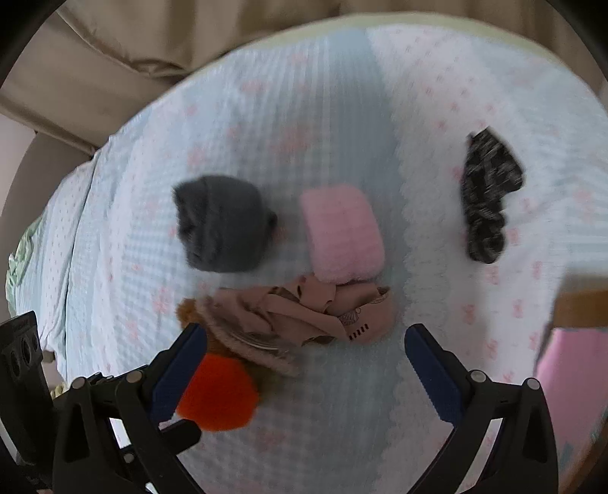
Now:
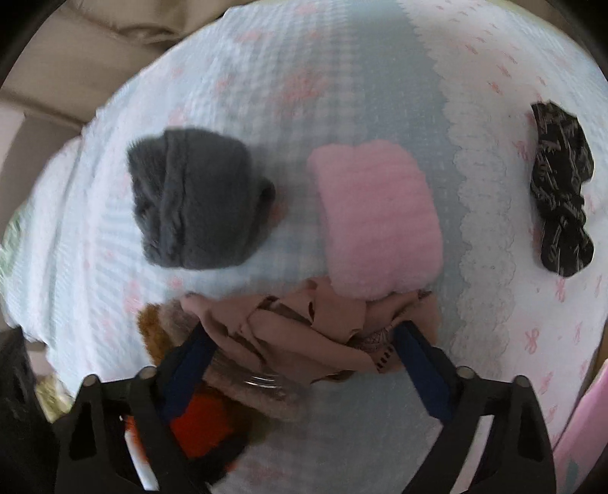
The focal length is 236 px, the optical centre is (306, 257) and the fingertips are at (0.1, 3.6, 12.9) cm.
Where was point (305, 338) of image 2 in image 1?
[298, 310]
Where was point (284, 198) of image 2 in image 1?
[284, 223]
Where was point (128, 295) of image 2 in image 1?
[158, 299]
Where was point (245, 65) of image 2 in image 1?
[250, 116]
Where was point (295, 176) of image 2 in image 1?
[291, 208]
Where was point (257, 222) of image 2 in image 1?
[266, 239]
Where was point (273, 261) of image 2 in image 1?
[277, 266]
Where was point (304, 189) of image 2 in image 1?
[297, 218]
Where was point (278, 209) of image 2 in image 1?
[280, 231]
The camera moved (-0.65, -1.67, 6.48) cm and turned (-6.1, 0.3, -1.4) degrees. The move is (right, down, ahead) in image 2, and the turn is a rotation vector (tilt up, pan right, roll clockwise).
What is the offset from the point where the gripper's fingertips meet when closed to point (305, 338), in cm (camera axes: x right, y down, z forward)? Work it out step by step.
Match in image 1: (298, 310)
Lens distortion: small
Without the rotation = (298, 310) rotated by (6.1, -0.3, 1.4) degrees = (296, 284)
Disparity in y = 284 - 338 = -54 px
Pixels from centre = 284 - 257 = 27 px
Depth = (focal length * move down - pixels from centre * move ahead) / disparity = (236 * (-1.67) - 27 * 6.48) / (-54) = (-394.12 - 174.96) / (-54) = -569.08 / (-54) = 10.5 cm
Right of the camera ≈ -0.1 cm
Down from the camera ≈ 3.8 cm
Offset = (right, down, depth) - fingertips = (-0.1, 3.8, 10.5) - (0.1, 3.6, 12.9) = (-0.2, 0.2, -2.4) cm
Between the fingers? yes
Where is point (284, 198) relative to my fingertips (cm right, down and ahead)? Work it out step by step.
Match in image 1: (284, 223)
Lens distortion: small
Without the rotation = (284, 223) rotated by (6.1, -0.3, 1.4) degrees = (283, 196)
Disparity in y = 196 - 198 = -2 px, too small to triangulate
Depth by eye ≈ 14.1 cm
Right of the camera = (x - centre x) * depth / focal length = (284 - 306) * 14.1 / 236 = -1.3 cm
Down from the camera = (y - centre y) * depth / focal length = (198 - 257) * 14.1 / 236 = -3.5 cm
Offset = (right, down, depth) - fingertips = (-1.3, -3.5, 14.1) - (0.1, 3.6, 12.9) = (-1.4, -7.1, 1.2) cm
Between the fingers? no
